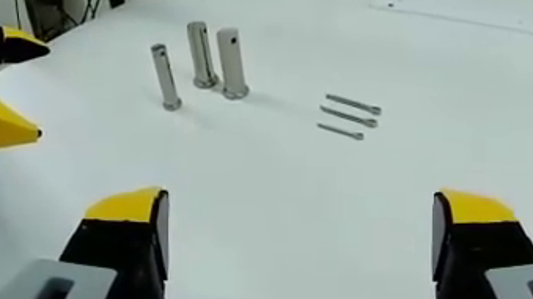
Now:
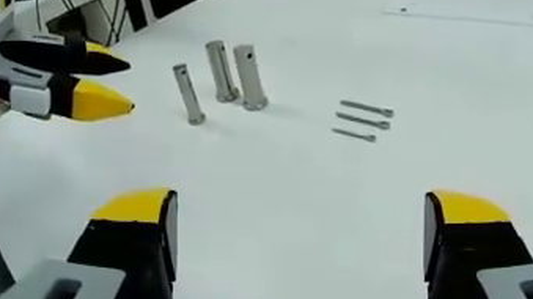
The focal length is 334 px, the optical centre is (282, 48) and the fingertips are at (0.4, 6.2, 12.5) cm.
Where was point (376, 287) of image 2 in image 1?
[367, 290]
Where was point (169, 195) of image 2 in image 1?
[160, 195]
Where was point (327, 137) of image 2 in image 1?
[312, 132]
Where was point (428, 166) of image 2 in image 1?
[418, 164]
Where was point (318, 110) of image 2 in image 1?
[303, 103]
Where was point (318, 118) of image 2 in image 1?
[303, 111]
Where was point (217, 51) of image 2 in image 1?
[199, 33]
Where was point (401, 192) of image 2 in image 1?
[393, 193]
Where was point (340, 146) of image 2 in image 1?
[326, 141]
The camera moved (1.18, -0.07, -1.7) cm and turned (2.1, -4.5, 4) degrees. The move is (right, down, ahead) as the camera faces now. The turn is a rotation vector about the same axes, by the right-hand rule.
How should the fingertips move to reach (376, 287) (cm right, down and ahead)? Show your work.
Match in image 1: (367, 290)
Lens distortion: noticeable, but triangulation still works here
Without the rotation = (367, 290) rotated by (-2.1, 4.5, -4) degrees = (417, 308)
Parallax in x = 417 - 376 = 41 px
Pixels from centre = 417 - 282 = 135 px
Depth = (focal length * move right - pixels from centre * move ahead) / parallax = (334 * 1.18 - 135 * (-1.7)) / 41 = (394.12 - (-229.5)) / 41 = 623.62 / 41 = 15.2 cm
Right of the camera: about 5.5 cm
Down from the camera: about 13.9 cm
From the fingertips = (right, down, depth) - fingertips = (5.5, 13.9, 15.2) - (0.4, 6.2, 12.5) = (5.1, 7.7, 2.7) cm
Between the fingers? no
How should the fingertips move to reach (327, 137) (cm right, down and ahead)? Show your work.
Match in image 1: (312, 132)
Lens distortion: too large to triangulate
Depth by eye: about 27.7 cm
Right of the camera: about 3.9 cm
Down from the camera: about 7.6 cm
From the fingertips = (right, down, depth) - fingertips = (3.9, 7.6, 27.7) - (0.4, 6.2, 12.5) = (3.5, 1.4, 15.2) cm
Between the fingers? no
